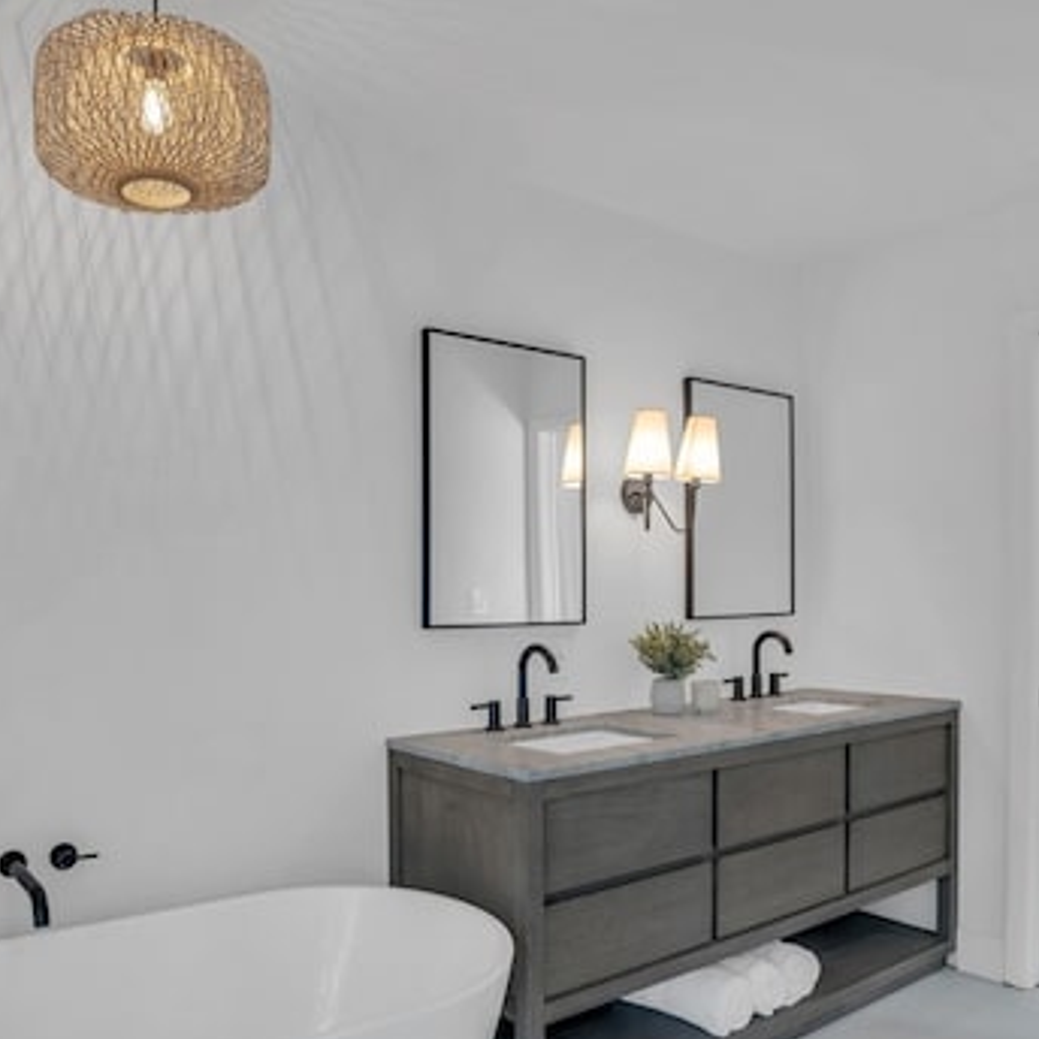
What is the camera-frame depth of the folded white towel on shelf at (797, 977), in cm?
301.8
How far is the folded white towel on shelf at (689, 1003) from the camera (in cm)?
281.2
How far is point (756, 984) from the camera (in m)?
2.91
